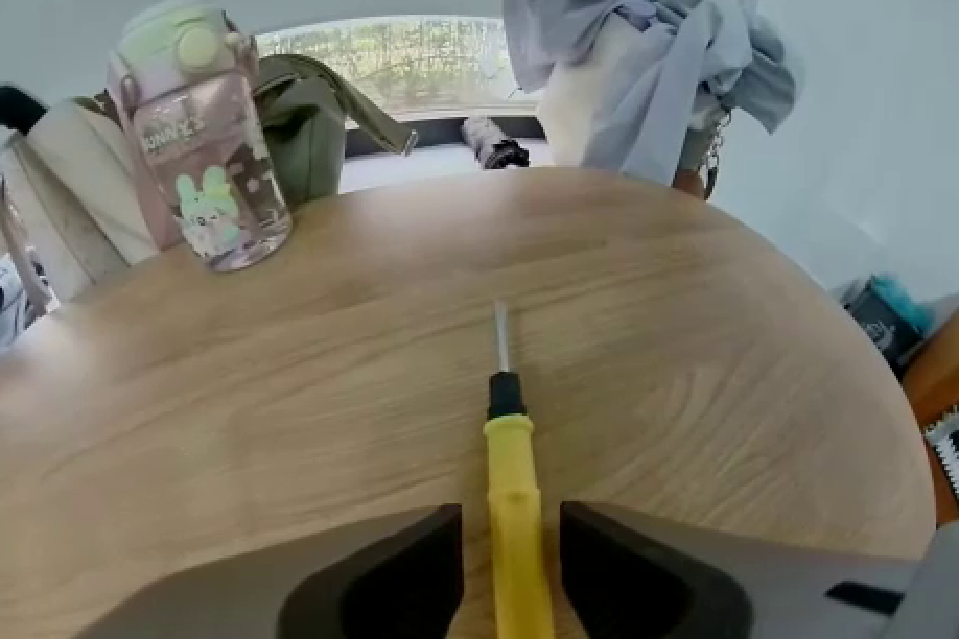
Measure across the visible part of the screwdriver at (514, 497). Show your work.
Physical size ≈ 1.7 cm
Opposite edges: (488, 500), (540, 495)
Apparent size = √((540 − 488)² + (500 − 495)²) = 52 px
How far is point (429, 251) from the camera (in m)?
0.207
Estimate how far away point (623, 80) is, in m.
0.274
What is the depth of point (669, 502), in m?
0.117
